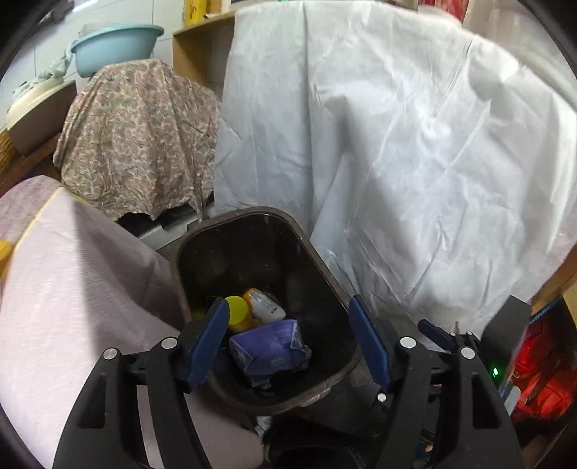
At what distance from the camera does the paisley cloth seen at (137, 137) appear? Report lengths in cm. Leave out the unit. 48.0
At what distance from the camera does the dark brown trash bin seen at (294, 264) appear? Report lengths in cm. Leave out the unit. 40.2
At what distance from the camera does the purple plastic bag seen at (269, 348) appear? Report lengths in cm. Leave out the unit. 40.7
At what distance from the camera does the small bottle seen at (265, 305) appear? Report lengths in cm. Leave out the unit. 51.7
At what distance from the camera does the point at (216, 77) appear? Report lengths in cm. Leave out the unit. 77.8
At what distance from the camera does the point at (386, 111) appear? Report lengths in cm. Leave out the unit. 21.0
